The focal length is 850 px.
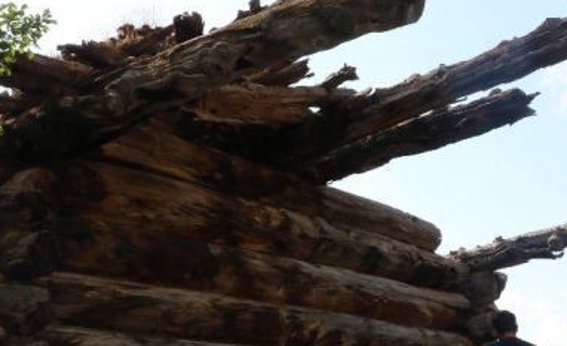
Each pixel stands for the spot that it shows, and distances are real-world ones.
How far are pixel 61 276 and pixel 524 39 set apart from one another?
149 inches

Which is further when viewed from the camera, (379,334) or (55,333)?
(379,334)

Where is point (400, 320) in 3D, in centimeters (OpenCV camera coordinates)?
(131, 165, 944)

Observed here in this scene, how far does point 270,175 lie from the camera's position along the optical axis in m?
7.98

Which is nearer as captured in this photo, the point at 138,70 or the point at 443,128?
the point at 138,70

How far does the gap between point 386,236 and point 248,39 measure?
477cm

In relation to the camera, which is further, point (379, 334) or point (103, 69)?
point (379, 334)

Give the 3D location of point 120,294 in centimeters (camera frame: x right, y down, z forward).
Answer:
(-122, 91, 630)

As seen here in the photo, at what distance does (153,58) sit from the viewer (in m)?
5.73

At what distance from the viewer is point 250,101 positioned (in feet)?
22.2

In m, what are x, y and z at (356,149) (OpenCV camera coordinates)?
(0.70, -0.23, 8.07)

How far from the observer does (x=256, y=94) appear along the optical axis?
6.78m

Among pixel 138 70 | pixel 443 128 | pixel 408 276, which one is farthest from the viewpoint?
pixel 408 276

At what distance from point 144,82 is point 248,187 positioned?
91.4 inches

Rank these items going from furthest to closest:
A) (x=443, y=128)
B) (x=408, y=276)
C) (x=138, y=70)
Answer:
1. (x=408, y=276)
2. (x=443, y=128)
3. (x=138, y=70)

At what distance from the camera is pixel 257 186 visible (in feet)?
25.6

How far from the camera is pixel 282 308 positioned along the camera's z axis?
25.1ft

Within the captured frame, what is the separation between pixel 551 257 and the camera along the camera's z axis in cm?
1077

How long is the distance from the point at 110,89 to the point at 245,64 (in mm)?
932

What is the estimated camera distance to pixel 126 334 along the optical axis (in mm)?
6350

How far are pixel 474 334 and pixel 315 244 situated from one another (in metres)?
3.49

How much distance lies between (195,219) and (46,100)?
1669mm

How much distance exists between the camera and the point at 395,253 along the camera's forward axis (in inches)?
373
